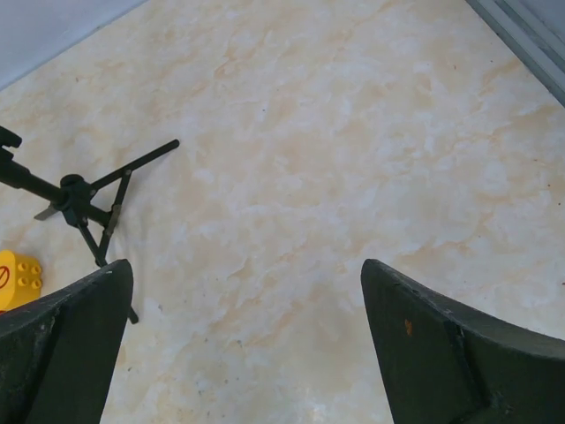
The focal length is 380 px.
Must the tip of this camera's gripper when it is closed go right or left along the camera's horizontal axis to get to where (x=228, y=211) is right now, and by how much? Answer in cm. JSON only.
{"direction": "left", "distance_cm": 3.8}

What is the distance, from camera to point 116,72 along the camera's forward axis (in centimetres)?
47.0

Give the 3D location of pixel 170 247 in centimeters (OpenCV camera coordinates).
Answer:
(-10.9, 3.5, 36.4)

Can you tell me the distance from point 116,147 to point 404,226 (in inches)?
12.63

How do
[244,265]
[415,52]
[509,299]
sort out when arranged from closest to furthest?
[509,299]
[244,265]
[415,52]

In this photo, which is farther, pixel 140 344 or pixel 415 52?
pixel 415 52

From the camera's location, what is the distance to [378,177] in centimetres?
33.5

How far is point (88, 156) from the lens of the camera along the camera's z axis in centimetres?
43.4

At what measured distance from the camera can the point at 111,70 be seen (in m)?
0.474

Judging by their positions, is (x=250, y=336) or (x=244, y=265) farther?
(x=244, y=265)

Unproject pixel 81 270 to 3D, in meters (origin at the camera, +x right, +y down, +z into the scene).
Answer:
(-0.210, 0.061, 0.382)

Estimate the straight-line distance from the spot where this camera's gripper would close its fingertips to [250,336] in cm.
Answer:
18.8

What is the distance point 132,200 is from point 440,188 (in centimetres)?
29.7

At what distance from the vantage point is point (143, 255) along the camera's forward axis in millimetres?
369

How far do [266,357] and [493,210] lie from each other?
0.694 ft

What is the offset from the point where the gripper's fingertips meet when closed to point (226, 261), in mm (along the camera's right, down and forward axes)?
(-37, 23, 196)

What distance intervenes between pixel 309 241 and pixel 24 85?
0.475m

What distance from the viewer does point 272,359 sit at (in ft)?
1.004

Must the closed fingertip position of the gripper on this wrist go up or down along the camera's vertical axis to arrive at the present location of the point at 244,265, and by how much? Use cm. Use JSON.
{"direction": "down", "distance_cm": 2.6}

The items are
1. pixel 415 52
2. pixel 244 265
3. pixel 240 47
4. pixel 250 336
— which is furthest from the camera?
pixel 240 47

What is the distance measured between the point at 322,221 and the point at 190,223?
0.423ft

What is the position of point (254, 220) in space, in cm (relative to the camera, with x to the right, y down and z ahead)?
(-2.6, 0.8, 35.1)

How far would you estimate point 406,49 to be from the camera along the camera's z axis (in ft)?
1.216

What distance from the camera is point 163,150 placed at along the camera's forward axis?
1.289ft

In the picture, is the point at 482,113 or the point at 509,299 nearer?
the point at 509,299

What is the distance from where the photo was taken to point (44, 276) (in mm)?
392

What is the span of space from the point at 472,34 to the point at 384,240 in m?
0.210
